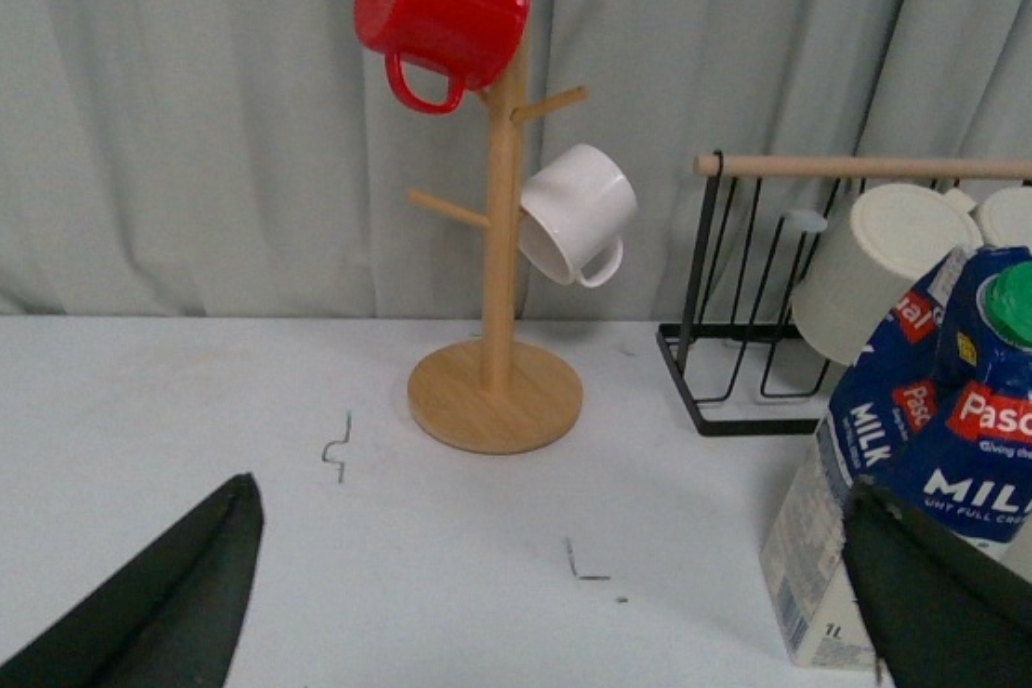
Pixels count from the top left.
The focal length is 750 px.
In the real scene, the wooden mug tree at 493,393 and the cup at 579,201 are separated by 15 cm, point to point.
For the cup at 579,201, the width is 9 cm.
